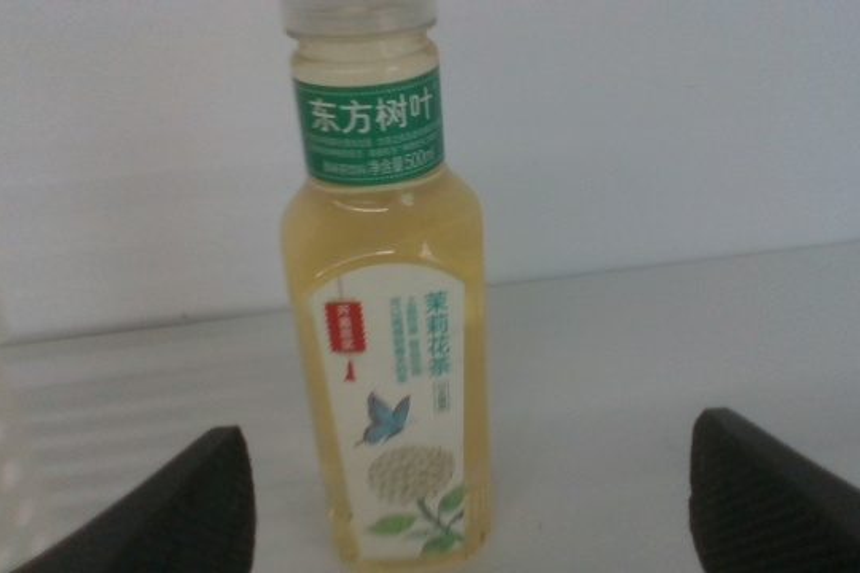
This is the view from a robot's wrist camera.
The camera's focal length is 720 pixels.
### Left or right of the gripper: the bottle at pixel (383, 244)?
left

